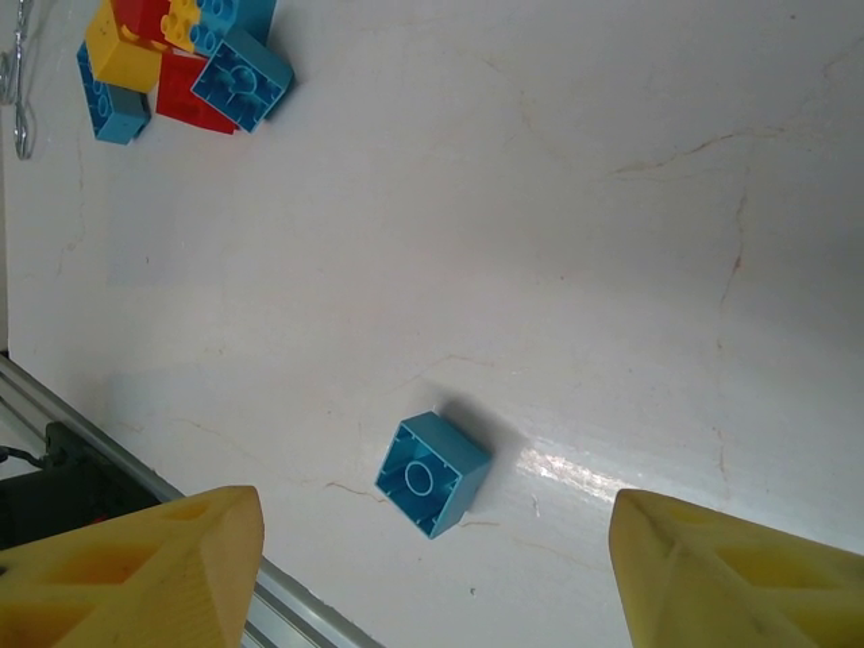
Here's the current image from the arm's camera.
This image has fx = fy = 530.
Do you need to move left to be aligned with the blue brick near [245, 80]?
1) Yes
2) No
1) Yes
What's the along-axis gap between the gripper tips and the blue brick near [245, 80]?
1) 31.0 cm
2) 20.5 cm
2) 20.5 cm
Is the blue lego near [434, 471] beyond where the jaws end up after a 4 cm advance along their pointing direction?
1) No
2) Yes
2) Yes
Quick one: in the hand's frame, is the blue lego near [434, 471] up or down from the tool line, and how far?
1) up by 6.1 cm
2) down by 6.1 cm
2) down by 6.1 cm
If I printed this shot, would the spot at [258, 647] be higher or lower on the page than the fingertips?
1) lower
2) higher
1) lower
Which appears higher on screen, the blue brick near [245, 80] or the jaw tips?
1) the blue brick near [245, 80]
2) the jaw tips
1) the blue brick near [245, 80]
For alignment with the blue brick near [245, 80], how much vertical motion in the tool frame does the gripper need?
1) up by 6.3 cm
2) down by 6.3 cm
1) up by 6.3 cm
